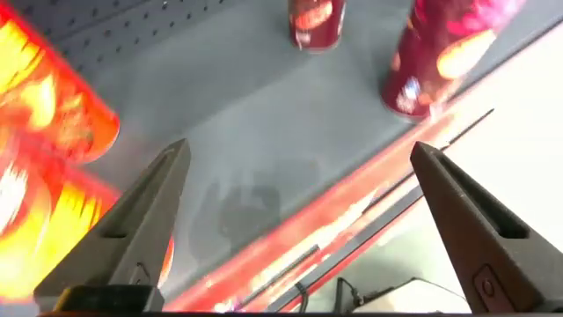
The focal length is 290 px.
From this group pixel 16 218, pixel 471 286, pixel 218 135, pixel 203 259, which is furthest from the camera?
pixel 218 135

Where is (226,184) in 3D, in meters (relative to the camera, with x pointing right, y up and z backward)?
(-0.052, -0.019, -0.276)

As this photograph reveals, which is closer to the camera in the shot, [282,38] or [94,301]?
[94,301]

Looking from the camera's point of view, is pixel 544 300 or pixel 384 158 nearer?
pixel 544 300

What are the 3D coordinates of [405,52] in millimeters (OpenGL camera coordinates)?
(113, 102, -257)

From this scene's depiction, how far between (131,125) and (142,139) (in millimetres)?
26

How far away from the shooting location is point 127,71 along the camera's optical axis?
0.363 m

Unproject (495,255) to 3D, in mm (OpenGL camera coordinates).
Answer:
(57, -24, -75)

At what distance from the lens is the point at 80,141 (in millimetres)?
283

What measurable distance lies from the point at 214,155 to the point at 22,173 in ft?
0.619

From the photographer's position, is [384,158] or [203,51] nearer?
[384,158]

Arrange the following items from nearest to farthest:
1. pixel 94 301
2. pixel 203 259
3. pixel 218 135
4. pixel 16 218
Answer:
pixel 94 301
pixel 16 218
pixel 203 259
pixel 218 135

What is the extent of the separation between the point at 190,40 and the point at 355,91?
23.2 cm

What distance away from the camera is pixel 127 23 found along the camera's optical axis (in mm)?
350

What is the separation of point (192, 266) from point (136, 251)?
179mm

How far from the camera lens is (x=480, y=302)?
0.268ft

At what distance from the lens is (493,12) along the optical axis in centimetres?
19.2

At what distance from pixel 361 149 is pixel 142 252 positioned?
238mm

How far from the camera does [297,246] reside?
260mm

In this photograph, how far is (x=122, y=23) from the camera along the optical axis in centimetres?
34.7

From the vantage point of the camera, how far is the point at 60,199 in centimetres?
12.4

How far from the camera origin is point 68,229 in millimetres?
130

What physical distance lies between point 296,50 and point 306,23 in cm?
4.0
